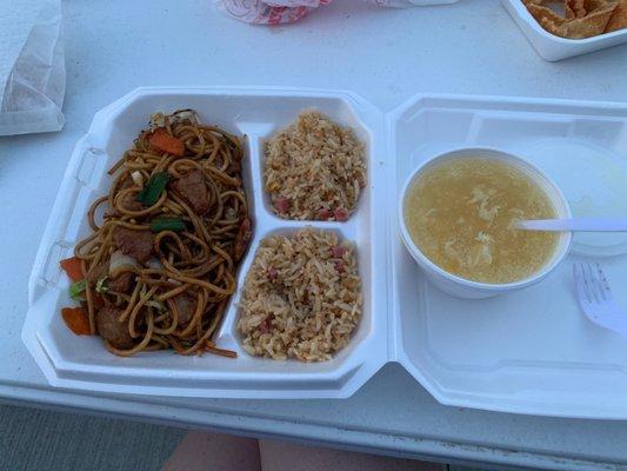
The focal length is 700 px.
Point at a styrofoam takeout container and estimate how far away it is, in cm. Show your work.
Position in the image: (207, 370)
Opposite edges: (27, 345), (380, 165)
Apparent size = √((380 − 27)² + (345 − 165)²) = 396 px
Real size ≈ 25.4 cm
Distance from the camera = focal length × real size / apparent size = 700 × 25.4 / 396 = 44.9 cm
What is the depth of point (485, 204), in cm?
44.5
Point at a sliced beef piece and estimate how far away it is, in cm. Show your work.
Position in the image: (193, 191)
Opposite edges: (185, 174), (205, 212)
Apparent size = √((205 − 185)² + (212 − 174)²) = 43 px
Real size ≈ 3.0 cm
Distance from the camera = focal length × real size / apparent size = 700 × 3.0 / 43 = 48.8 cm
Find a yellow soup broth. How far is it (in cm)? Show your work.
Position in the image: (479, 219)
Opposite edges: (408, 190), (554, 250)
Apparent size = √((554 − 408)² + (250 − 190)²) = 158 px
Real size ≈ 9.9 cm
Distance from the camera = focal length × real size / apparent size = 700 × 9.9 / 158 = 43.9 cm
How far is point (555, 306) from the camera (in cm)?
45.2
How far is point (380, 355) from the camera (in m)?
0.41
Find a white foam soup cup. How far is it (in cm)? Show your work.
Position in the image: (479, 286)
Opposite edges: (417, 261), (560, 191)
Apparent size = √((560 − 417)² + (261 − 191)²) = 159 px
Real size ≈ 9.7 cm
Distance from the camera = focal length × real size / apparent size = 700 × 9.7 / 159 = 42.7 cm
